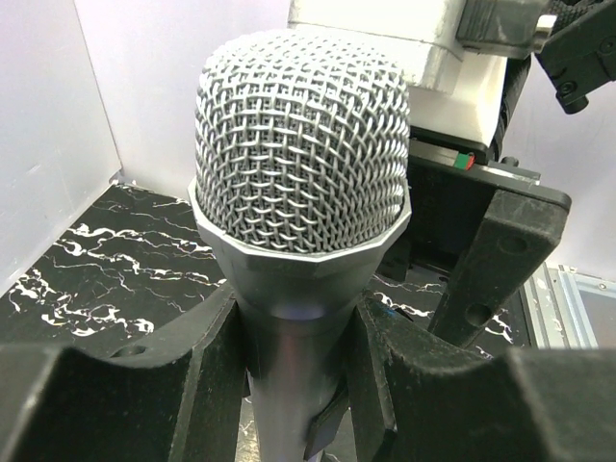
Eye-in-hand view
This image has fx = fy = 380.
<question>Estimate how far from the lens the microphone near (303,164) is. (Unit: cm) Round it. Digits only.</question>
<answer>6</answer>
<question>Range to the spot at (489,264) (cm)? Round it. Digits only.</question>
<answer>12</answer>
<question>Quick one: depth of the spot at (375,332) (cm)? Round it. Digits only.</question>
<answer>9</answer>
<question>Next, the distance between the spot at (391,350) and the microphone near (303,164). (Unit: cm) Round it. Digits only.</question>
<answer>4</answer>
